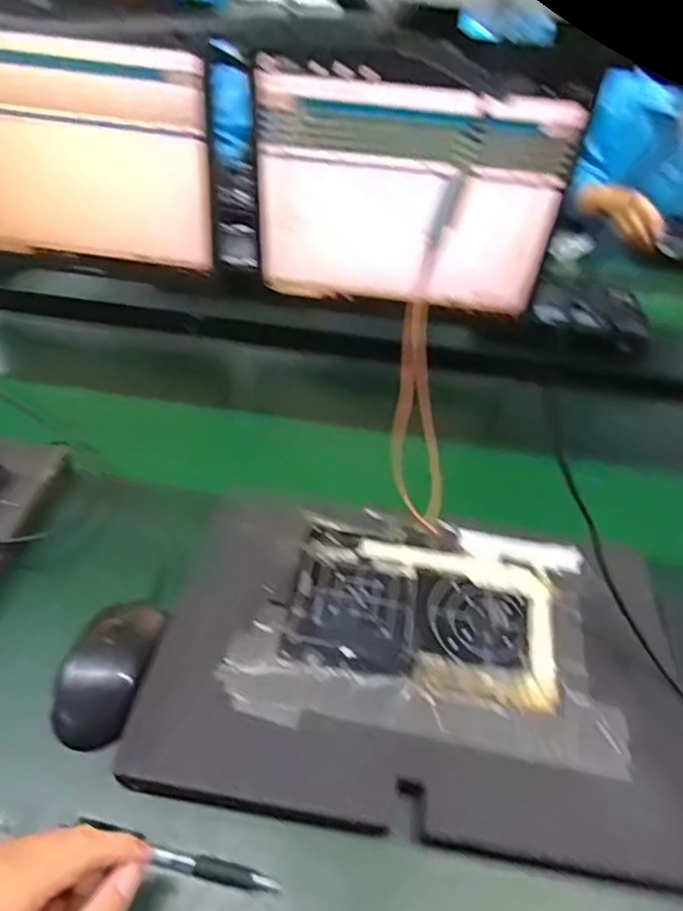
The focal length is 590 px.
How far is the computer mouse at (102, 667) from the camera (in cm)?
44.0
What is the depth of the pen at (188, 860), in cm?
36.1
